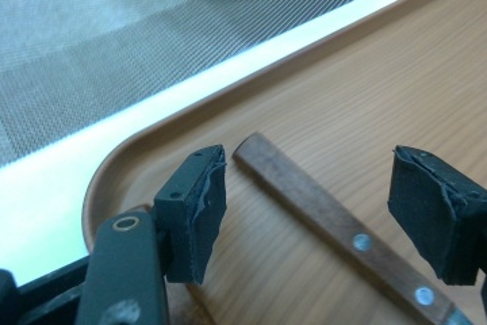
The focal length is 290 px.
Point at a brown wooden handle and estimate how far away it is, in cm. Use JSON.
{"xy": [388, 272], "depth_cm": 11.0}
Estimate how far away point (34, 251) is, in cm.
11.2
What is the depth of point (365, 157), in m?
0.136
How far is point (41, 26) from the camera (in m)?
0.159
